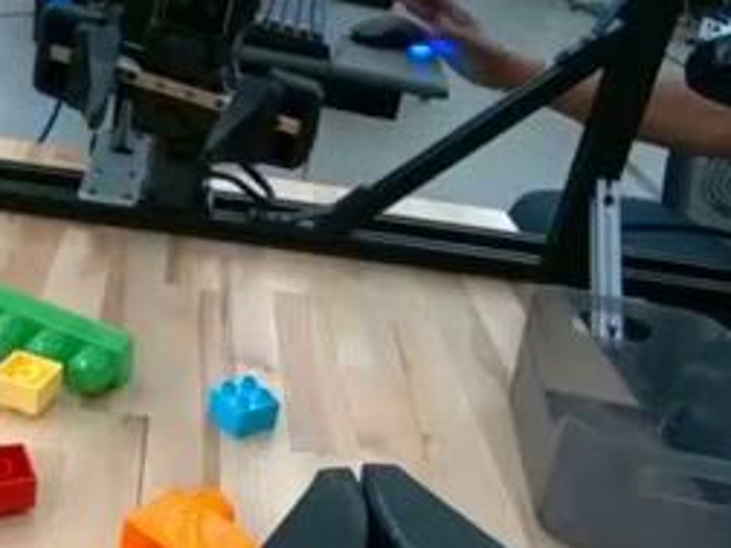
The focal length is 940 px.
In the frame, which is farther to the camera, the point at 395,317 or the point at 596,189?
the point at 596,189

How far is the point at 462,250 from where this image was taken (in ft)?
2.847

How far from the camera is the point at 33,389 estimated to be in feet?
1.727

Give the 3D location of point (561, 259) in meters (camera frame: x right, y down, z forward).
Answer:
(0.174, -0.011, 0.873)

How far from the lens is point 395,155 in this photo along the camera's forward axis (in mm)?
1236

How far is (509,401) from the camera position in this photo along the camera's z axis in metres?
0.676

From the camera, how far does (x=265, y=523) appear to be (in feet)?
1.642

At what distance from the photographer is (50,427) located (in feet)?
1.743

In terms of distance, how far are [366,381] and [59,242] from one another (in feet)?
0.922

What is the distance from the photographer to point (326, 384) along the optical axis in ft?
2.107

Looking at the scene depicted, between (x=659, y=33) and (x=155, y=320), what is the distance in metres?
0.461

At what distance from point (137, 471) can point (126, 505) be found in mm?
31

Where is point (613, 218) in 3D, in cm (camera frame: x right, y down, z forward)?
(20.9, -4.5, 83.3)

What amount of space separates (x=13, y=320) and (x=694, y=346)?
464 millimetres

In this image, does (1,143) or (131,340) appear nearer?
(131,340)

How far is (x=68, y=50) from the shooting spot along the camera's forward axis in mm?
612

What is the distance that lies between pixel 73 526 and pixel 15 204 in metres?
0.396

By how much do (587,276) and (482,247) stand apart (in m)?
0.097

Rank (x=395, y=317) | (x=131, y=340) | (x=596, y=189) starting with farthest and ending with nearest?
(x=596, y=189) → (x=395, y=317) → (x=131, y=340)

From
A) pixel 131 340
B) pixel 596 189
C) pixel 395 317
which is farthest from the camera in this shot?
pixel 596 189

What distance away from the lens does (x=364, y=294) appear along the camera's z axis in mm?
783

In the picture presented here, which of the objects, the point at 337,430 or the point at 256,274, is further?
the point at 256,274

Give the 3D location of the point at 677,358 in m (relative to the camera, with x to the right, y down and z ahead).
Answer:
(0.220, 0.061, 0.690)
